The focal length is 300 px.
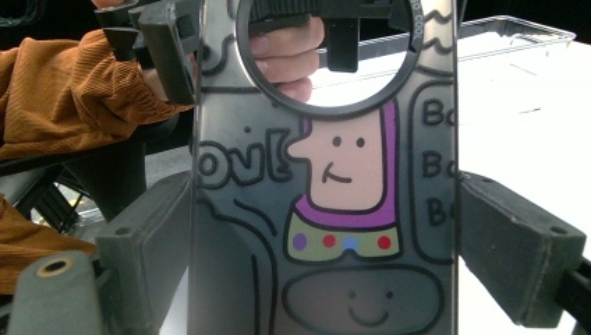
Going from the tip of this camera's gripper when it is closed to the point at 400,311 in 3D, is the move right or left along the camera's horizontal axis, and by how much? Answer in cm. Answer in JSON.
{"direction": "right", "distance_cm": 1.7}

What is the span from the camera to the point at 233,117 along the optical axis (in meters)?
0.08

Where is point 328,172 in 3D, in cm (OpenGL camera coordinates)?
(0.8, -0.1, -7.5)

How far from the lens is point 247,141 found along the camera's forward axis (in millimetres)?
76

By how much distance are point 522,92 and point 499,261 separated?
0.30 metres

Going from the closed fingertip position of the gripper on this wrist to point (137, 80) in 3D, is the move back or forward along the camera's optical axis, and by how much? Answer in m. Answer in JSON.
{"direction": "forward", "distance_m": 0.130}

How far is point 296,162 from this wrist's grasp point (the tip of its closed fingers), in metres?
0.04

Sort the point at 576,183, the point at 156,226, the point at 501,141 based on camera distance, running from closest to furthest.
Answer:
1. the point at 156,226
2. the point at 576,183
3. the point at 501,141

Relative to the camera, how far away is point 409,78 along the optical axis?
7.7 centimetres

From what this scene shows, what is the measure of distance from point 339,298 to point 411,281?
0.02m

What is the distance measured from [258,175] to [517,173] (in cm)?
25.1

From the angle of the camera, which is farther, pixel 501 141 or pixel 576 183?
pixel 501 141

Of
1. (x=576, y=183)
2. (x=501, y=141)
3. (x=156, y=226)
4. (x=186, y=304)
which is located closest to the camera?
(x=156, y=226)

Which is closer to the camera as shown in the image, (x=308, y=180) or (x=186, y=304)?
(x=308, y=180)

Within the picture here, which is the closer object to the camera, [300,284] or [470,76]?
[300,284]

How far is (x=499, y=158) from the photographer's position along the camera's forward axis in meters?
0.26

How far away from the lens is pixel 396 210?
0.247 ft

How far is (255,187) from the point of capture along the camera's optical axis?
76 mm

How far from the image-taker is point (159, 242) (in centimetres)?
6.5

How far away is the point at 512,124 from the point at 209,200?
0.33m

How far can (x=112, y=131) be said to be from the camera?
295 mm

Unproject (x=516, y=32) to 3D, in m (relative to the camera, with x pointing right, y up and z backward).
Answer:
(0.235, 0.142, -0.318)

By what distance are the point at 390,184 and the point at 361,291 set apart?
0.090 feet

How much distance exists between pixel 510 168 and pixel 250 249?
0.844ft

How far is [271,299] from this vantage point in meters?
0.08

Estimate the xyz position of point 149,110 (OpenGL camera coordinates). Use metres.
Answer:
(-0.132, 0.051, -0.275)

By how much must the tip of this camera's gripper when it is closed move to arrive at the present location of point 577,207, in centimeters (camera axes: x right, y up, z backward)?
(18.6, -2.1, -9.5)
